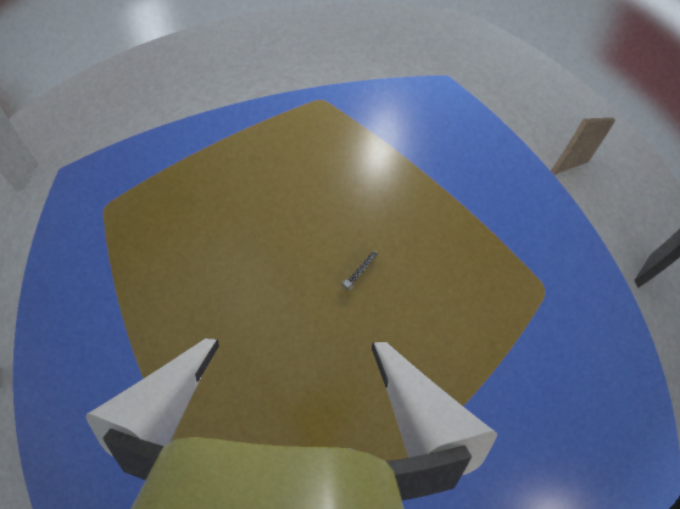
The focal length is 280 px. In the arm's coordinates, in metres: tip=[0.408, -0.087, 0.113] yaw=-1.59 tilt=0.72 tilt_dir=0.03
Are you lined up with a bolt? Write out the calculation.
Bolt: pixel (358, 272)
Spot straight below the gripper: (305, 364)
Offset right in the image ≈ 0.046 m
Offset up in the image ≈ 0.078 m
Image right, in the arm's axes = (cos(yaw), sin(yaw)) = (cos(-1.59), sin(-1.59)) = (-0.019, -1.000)
Image up, in the arm's axes = (-sin(yaw), cos(yaw)) = (1.000, -0.019)
Move = offset right * image right + offset up * image up = 0.046 * (-0.019, -1.000) + 0.078 * (1.000, -0.019) = (0.077, -0.047) m
Target = tip + move = (0.408, -0.087) + (0.077, -0.047) = (0.485, -0.134) m
Distance to move = sqrt(0.077^2 + (-0.047)^2) = 0.090 m
Lined up (within 0.02 m)? 0.090 >= 0.02, so no
